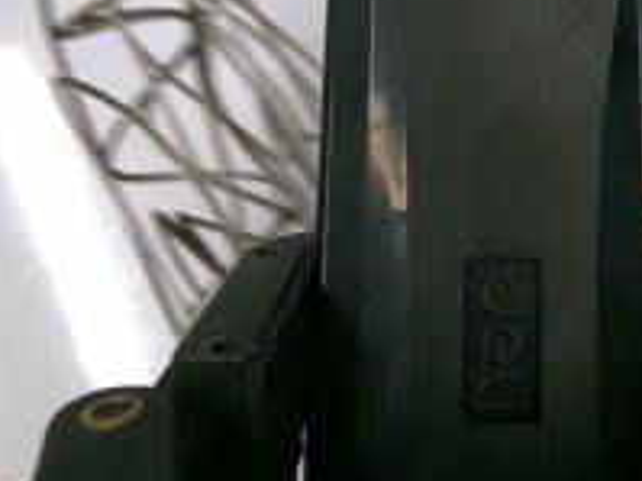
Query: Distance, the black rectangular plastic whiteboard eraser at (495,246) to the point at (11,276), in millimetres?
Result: 87 millimetres.
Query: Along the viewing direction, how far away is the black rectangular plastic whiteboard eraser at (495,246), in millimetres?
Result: 78 millimetres.
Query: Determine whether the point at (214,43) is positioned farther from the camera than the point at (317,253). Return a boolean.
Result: True
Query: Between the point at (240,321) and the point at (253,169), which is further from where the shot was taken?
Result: The point at (253,169).
